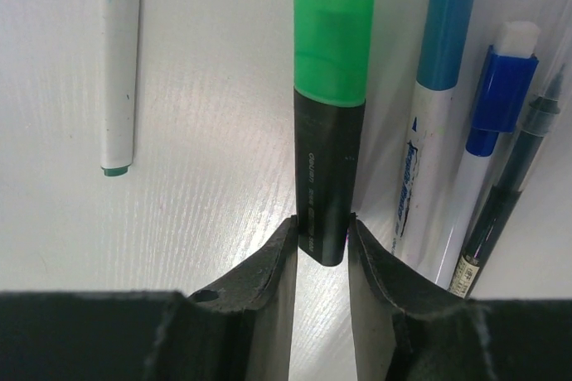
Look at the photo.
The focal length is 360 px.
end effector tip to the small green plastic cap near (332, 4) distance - 84 millimetres
